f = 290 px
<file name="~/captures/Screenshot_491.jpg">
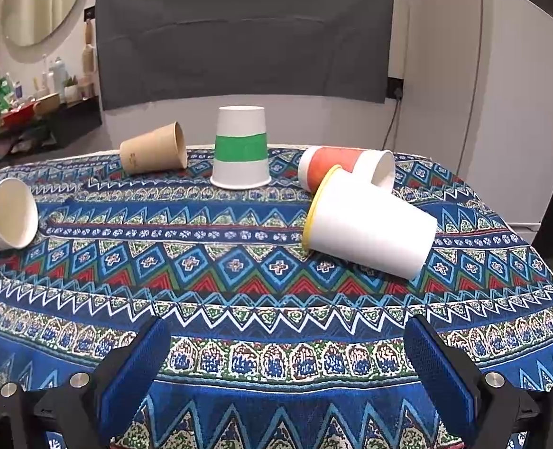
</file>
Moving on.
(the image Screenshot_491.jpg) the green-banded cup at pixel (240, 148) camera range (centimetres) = 31.9
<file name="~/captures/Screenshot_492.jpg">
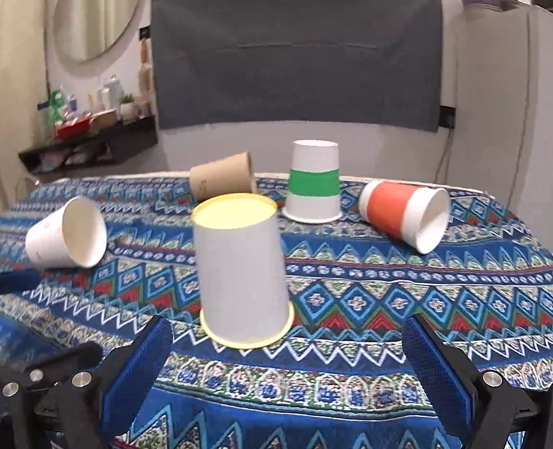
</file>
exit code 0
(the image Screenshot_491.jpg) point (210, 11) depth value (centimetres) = 84.4
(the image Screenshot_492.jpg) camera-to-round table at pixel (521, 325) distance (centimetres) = 18.1
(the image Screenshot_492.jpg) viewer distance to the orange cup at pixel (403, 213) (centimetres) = 28.3
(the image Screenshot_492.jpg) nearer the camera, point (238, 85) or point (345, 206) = point (345, 206)
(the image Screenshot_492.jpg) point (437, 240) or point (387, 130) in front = point (437, 240)
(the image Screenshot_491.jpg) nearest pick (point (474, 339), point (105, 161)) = point (474, 339)
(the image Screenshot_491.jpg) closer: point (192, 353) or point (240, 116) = point (192, 353)
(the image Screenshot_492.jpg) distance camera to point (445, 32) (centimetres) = 81.5
